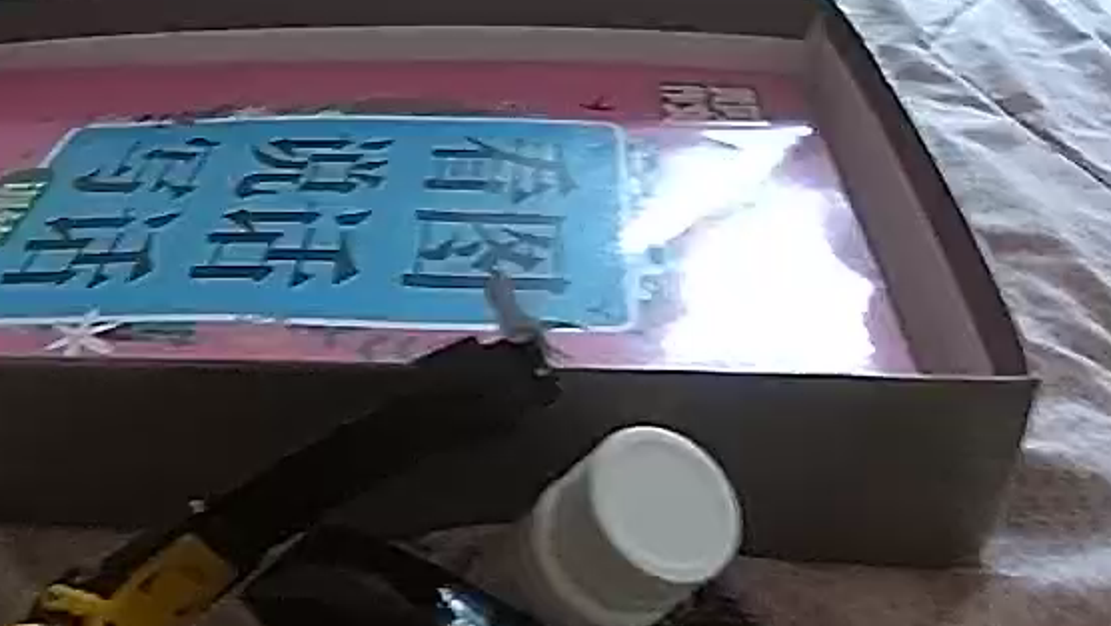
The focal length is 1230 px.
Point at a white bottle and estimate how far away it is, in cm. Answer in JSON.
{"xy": [634, 527], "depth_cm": 17.5}
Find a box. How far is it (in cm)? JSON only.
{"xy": [78, 257], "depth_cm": 29.5}
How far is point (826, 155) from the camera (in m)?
0.332
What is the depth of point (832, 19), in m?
0.355
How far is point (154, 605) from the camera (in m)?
0.183
